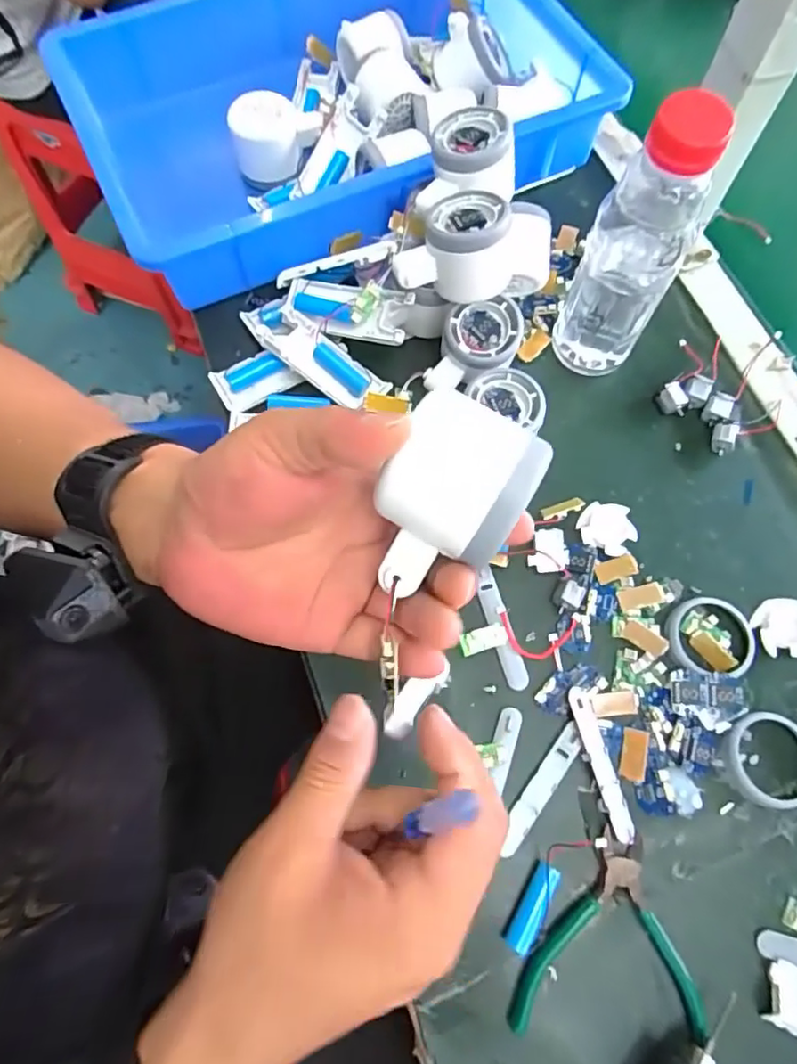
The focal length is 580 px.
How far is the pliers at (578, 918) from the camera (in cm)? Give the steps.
Edge pixels: (604, 849), (702, 1047)
True size across the view: about 12.9 cm
Apparent size = sqrt((702 - 604)^2 + (1047 - 849)^2) = 221 px
Distance = focal length * true size / apparent size = 580 * 12.9 / 221 = 33.9 cm
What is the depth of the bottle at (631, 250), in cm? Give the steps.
Edge pixels: (715, 93), (571, 370)
True size across the view: about 21.3 cm
Apparent size = sqrt((715 - 571)^2 + (370 - 93)^2) = 312 px
Distance = focal length * true size / apparent size = 580 * 21.3 / 312 = 39.6 cm
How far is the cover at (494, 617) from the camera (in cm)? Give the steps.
Edge pixels: (481, 573), (522, 691)
True size across the view: about 8.8 cm
Apparent size = sqrt((522 - 481)^2 + (691 - 573)^2) = 125 px
Distance = focal length * true size / apparent size = 580 * 8.8 / 125 = 40.8 cm
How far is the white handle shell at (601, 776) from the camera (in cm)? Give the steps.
Edge pixels: (575, 687), (629, 846)
True size across the view: about 10.9 cm
Apparent size = sqrt((629 - 575)^2 + (846 - 687)^2) = 168 px
Distance = focal length * true size / apparent size = 580 * 10.9 / 168 = 37.6 cm
